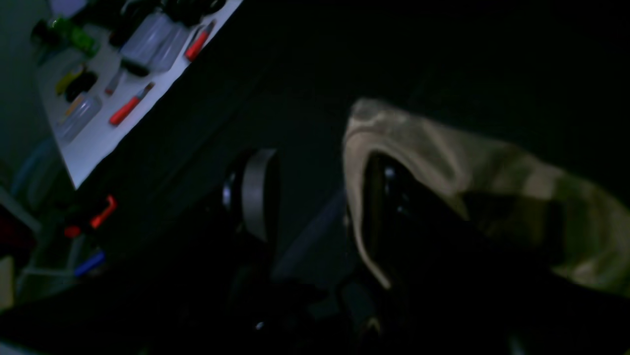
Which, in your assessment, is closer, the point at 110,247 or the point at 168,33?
the point at 110,247

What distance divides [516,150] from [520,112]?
0.046 m

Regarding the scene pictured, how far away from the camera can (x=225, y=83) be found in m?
0.450

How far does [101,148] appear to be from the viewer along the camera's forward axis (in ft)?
1.735

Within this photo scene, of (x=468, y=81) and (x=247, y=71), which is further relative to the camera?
(x=247, y=71)

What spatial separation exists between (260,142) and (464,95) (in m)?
0.247

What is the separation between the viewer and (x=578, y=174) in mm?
209

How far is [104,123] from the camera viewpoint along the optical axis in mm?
567

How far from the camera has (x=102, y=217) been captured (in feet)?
1.416

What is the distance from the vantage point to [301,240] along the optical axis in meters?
0.281

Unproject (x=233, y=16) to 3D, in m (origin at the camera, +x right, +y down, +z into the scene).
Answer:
(-0.162, -0.315, 0.524)

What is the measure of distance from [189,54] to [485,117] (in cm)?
52.8

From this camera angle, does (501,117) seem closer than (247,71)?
Yes

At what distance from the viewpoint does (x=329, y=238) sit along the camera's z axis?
271 millimetres

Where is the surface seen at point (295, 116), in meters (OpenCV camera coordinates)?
(-0.028, -0.081, 0.358)

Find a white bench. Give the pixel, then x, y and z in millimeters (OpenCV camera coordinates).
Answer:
(98, 132), at (-455, -94, 559)

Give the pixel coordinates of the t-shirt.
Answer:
(472, 187)

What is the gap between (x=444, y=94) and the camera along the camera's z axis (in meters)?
0.286

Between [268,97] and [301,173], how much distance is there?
14.7cm
